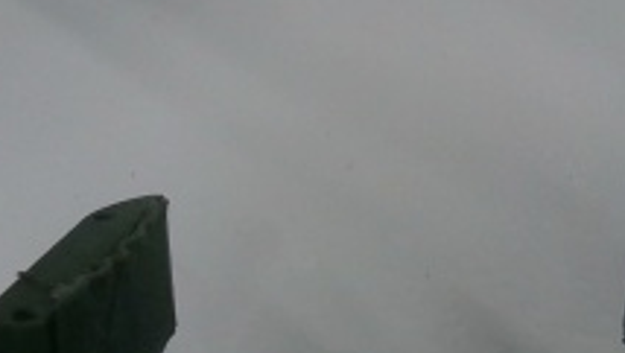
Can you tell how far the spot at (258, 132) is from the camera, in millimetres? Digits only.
155
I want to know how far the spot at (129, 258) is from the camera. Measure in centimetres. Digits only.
8.1
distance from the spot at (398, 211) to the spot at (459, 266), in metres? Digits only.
0.018
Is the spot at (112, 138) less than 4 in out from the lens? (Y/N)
N
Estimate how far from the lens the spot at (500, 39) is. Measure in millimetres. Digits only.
169
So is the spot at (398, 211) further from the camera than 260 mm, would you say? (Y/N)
N
